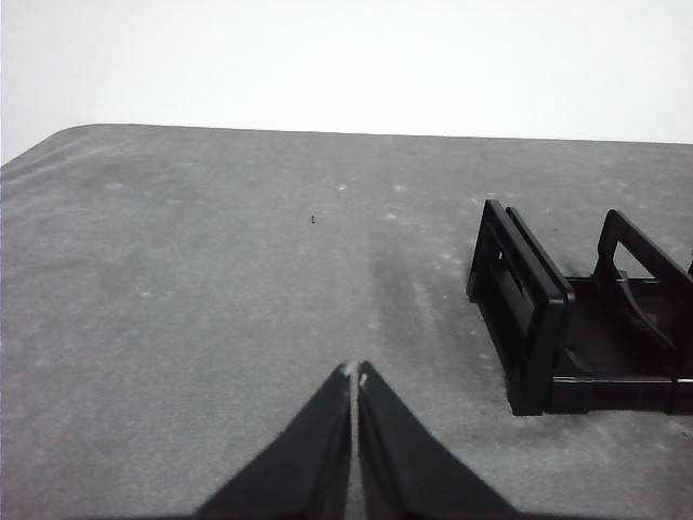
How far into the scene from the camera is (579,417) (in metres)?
0.275

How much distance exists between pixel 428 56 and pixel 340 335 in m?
0.476

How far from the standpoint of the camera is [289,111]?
0.693m

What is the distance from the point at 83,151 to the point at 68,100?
0.129 m

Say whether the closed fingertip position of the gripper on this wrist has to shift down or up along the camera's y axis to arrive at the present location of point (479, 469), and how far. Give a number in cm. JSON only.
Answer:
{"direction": "down", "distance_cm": 7.4}

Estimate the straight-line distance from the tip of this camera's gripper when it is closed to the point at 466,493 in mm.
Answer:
55

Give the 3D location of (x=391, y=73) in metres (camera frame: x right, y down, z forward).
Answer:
(0.050, -0.255, 0.670)

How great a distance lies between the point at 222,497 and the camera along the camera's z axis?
0.232ft

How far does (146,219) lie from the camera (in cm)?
45.7

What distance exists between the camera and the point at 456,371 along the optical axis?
0.303 metres

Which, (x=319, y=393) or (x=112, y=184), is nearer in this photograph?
(x=319, y=393)

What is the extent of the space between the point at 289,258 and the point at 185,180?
0.204 m

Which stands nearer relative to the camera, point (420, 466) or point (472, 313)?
point (420, 466)

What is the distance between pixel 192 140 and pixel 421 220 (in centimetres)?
35.4

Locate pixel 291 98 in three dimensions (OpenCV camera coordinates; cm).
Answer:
(-8.7, -22.6, 68.4)

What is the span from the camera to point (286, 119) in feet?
2.293

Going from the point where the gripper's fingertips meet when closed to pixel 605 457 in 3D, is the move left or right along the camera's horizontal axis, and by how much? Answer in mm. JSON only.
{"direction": "right", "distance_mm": 128}

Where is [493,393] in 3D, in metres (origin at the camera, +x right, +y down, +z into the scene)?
(0.081, 0.078, 0.289)

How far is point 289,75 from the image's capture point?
0.668 m

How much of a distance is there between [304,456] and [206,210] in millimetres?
427

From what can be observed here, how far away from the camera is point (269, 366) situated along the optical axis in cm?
29.9

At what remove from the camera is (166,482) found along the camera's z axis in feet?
0.758

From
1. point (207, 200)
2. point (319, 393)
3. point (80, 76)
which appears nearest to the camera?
point (319, 393)

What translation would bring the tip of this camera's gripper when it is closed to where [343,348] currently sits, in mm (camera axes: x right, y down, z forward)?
(-8, 27, 193)

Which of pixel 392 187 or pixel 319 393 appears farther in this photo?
pixel 392 187

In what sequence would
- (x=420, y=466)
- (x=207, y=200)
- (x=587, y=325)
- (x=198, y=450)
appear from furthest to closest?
(x=207, y=200), (x=587, y=325), (x=198, y=450), (x=420, y=466)

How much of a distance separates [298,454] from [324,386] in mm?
28
